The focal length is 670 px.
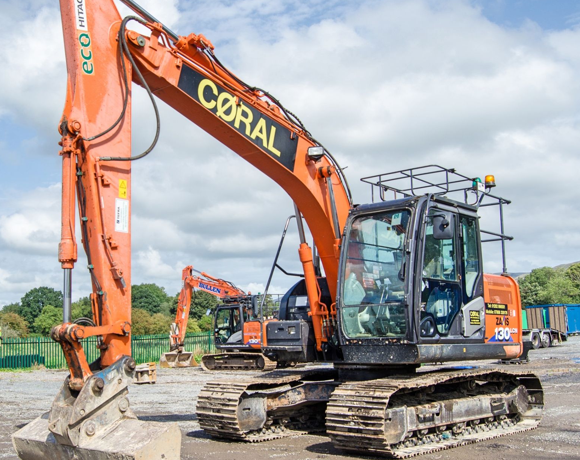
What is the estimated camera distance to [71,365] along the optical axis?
5.80 m

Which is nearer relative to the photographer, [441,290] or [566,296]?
[441,290]

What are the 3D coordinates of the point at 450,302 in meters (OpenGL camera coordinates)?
(1.94, -0.88, -8.21)

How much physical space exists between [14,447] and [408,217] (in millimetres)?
4959

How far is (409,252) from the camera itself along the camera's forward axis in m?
7.81

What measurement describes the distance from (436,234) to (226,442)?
3.59 metres

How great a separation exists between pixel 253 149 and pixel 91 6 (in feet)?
8.27

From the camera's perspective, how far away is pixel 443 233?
7.78 metres

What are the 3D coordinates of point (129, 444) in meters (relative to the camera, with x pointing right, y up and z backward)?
(-1.32, -1.76, -5.46)

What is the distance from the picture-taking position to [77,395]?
579 centimetres

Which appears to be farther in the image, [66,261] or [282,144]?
[282,144]

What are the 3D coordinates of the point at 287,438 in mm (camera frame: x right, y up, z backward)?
(-35, -2658, -8540)

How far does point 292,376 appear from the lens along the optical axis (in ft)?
29.3

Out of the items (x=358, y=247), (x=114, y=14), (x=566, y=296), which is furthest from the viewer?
(x=566, y=296)

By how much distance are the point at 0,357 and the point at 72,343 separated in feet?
76.8

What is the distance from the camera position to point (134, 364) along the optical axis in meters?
5.87

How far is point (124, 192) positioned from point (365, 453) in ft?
12.4

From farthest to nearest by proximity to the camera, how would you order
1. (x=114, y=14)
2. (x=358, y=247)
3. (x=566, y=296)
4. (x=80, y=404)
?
(x=566, y=296), (x=358, y=247), (x=114, y=14), (x=80, y=404)

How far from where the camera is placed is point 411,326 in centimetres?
755

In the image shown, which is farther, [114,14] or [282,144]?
[282,144]

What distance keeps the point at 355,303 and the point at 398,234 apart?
0.99 m

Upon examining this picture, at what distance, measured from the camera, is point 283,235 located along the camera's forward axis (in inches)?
363

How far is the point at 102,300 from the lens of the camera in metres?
6.19
